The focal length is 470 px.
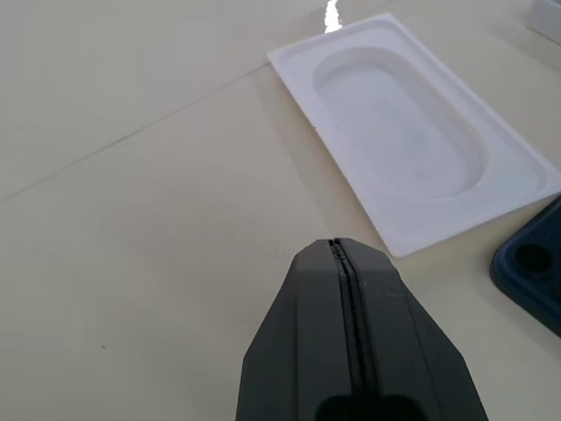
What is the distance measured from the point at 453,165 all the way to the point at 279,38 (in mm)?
146

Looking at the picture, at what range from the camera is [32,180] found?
0.813ft

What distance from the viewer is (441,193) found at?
204 millimetres

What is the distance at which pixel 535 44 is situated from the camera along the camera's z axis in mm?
261

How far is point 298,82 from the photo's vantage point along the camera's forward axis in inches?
10.42

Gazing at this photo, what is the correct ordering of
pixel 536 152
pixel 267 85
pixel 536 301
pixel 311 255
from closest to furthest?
1. pixel 311 255
2. pixel 536 301
3. pixel 536 152
4. pixel 267 85

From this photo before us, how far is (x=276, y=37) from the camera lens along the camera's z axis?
299 millimetres

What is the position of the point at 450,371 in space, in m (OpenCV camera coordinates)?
(0.023, 0.022, 0.063)

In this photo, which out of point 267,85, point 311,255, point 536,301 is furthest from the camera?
point 267,85

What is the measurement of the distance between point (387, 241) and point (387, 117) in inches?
3.06

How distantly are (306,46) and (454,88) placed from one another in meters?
0.093

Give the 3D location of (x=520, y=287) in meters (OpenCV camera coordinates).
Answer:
(0.088, 0.029, 0.169)

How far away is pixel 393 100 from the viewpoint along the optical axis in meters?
0.247

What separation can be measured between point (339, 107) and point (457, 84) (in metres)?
0.062

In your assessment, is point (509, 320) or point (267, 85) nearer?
point (509, 320)

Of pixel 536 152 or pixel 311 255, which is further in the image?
pixel 536 152

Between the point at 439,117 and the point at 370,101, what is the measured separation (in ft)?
0.121

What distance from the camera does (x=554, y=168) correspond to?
203 millimetres

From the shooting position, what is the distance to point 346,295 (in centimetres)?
7.3

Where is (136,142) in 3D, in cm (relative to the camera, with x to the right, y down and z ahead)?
(-7.7, -3.6, 25.5)

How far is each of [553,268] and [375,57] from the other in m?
0.158

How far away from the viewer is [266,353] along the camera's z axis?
68mm
